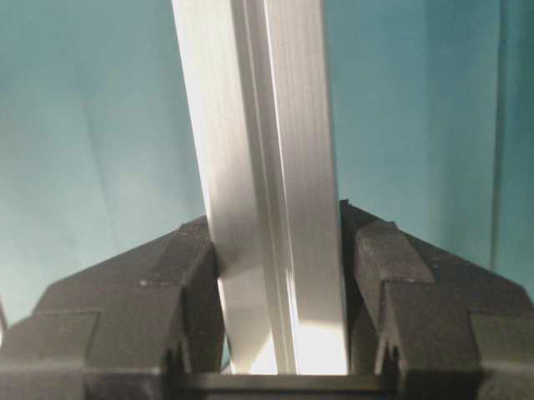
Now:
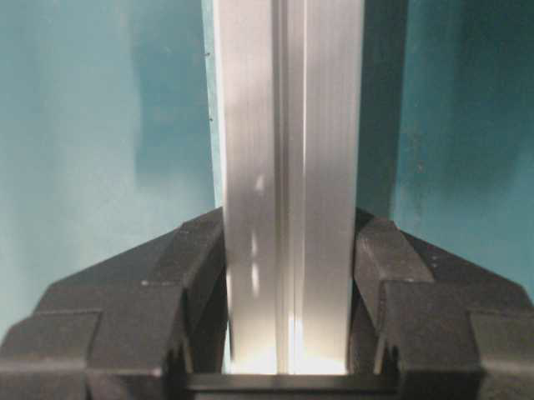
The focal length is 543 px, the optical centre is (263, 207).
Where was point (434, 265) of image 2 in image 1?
on the gripper
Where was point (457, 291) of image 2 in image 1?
on the gripper
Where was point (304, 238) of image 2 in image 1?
moved
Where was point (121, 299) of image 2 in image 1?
on the gripper
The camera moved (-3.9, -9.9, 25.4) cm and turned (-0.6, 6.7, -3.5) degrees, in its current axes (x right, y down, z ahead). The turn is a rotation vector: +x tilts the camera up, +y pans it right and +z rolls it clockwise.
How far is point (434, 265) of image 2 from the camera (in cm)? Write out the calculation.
In image 1: it moves with the camera, so can't triangulate
Depth by eye ≈ 10.0 cm
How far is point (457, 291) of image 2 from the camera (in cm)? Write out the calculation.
In image 1: it moves with the camera, so can't triangulate
Depth by eye ≈ 8.8 cm
